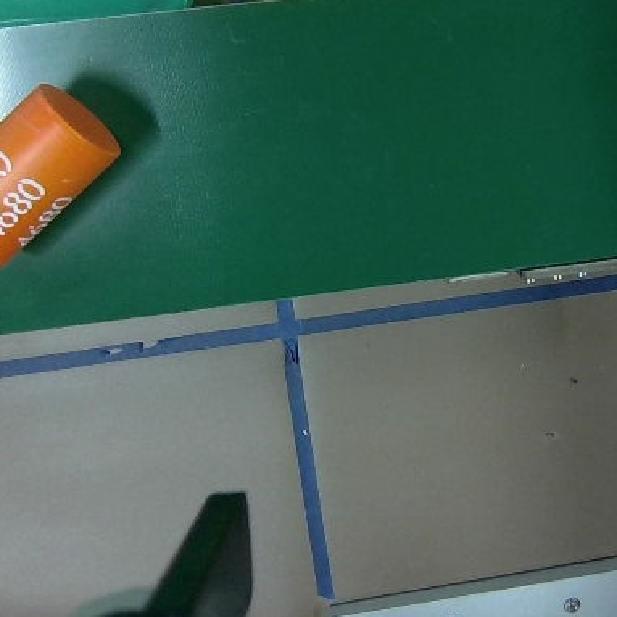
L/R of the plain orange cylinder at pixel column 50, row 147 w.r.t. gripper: left
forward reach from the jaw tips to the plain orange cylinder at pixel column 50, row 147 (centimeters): 19.0
